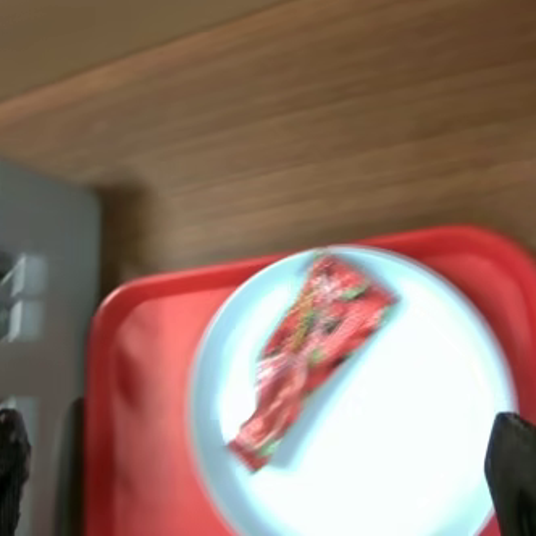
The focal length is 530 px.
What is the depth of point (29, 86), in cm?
48.8
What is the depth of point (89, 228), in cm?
40.8
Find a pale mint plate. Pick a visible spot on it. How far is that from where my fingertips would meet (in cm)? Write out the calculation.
Where the fingertips would meet: pixel (255, 436), depth ~ 9.5 cm
Pale mint plate: pixel (375, 470), depth ~ 29.6 cm
Ahead = object depth - fingertip depth = 29.6 - 9.5 = 20.1 cm
Right of the fingertips ~ 6.8 cm
Down from the fingertips ~ 9.4 cm
Total distance = sqrt(ahead**2 + right**2 + down**2) = sqrt(20.1**2 + 6.8**2 + 9.4**2) = 23.2 cm
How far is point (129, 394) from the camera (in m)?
0.37
